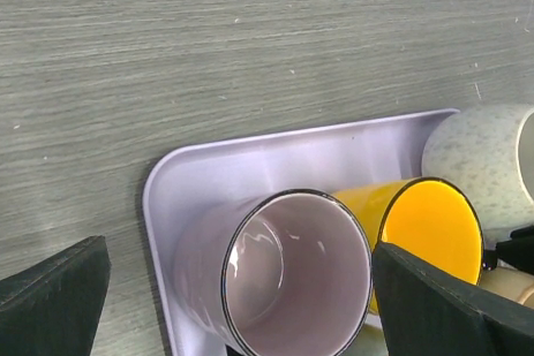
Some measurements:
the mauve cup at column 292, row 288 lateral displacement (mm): right by 32
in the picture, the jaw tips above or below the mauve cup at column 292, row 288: above
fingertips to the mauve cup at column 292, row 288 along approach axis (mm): 58
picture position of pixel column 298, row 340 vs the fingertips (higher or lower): lower
